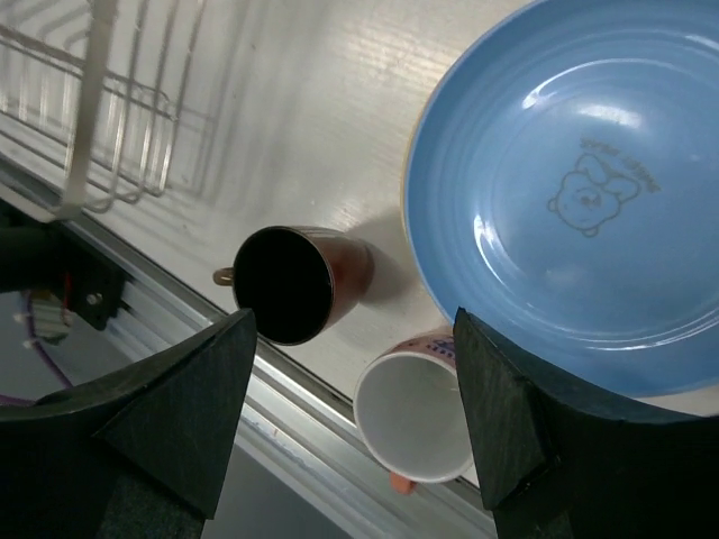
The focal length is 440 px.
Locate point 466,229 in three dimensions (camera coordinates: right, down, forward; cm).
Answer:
(5.9, -2.3, 26.3)

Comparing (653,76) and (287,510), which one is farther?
(287,510)

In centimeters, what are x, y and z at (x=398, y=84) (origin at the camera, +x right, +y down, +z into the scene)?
(2.0, -12.0, 28.7)

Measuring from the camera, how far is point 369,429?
0.234m

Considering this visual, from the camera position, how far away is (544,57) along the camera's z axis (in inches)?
9.04

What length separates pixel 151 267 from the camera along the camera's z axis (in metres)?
0.406

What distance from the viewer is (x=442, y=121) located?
0.252 metres

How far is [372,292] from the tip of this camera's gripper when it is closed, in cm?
16.6

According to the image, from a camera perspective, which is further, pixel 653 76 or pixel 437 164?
pixel 437 164

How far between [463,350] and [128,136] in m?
0.384

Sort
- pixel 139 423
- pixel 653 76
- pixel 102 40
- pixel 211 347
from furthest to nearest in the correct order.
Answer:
pixel 102 40
pixel 653 76
pixel 211 347
pixel 139 423

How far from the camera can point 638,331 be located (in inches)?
8.84

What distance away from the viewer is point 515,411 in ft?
0.276

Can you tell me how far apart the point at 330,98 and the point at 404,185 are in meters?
0.098

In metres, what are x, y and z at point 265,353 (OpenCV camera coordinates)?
(-0.085, 0.071, 0.364)

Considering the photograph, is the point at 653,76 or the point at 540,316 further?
the point at 540,316

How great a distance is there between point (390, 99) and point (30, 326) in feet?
1.531

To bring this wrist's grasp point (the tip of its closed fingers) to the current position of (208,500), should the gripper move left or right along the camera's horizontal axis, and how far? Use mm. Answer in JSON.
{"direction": "left", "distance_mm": 34}

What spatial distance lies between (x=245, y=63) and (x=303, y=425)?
28.7 cm

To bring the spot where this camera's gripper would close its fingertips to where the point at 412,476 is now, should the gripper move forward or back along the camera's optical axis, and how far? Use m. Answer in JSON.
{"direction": "forward", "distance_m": 0.074}

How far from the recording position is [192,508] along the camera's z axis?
0.321 ft

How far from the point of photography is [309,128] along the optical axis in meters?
0.319

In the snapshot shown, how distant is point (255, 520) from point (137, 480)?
0.373m

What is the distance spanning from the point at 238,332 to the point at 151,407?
0.051 metres

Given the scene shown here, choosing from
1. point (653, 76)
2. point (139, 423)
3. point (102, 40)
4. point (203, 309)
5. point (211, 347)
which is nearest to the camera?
point (139, 423)

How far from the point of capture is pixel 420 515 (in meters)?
0.323

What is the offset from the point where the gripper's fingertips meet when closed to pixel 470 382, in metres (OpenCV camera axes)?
(0.034, 0.014, -0.027)
